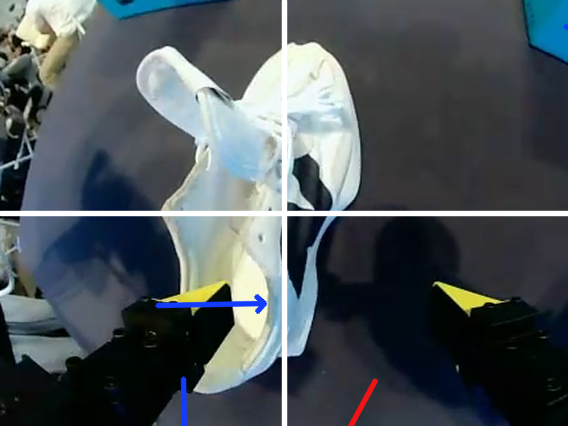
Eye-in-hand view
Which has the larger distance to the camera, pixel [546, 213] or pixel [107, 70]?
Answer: pixel [107, 70]
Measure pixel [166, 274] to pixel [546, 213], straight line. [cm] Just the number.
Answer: 40.5
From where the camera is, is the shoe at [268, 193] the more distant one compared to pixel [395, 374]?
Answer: no
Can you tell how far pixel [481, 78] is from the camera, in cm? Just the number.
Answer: 20.0
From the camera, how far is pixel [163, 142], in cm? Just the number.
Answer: 32.0
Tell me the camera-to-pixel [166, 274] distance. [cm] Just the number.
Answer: 30.0
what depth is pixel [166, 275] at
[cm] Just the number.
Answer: 30.0
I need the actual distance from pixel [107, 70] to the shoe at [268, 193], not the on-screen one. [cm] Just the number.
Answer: 50.1
